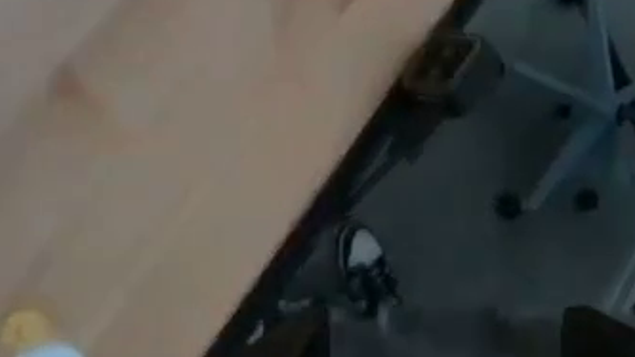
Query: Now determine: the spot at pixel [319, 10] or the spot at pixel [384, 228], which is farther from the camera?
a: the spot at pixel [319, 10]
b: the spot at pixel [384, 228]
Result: b
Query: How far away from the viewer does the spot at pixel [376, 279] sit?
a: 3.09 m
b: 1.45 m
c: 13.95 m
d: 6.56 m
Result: b
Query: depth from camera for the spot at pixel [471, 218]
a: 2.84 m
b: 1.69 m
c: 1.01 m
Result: b
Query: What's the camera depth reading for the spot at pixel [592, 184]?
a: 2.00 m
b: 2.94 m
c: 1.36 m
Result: a
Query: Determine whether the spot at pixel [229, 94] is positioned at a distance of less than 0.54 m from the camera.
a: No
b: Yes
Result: b
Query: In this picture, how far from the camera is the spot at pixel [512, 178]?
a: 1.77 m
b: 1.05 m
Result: a
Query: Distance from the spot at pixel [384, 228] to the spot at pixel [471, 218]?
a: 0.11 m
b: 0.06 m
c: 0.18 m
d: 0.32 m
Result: d
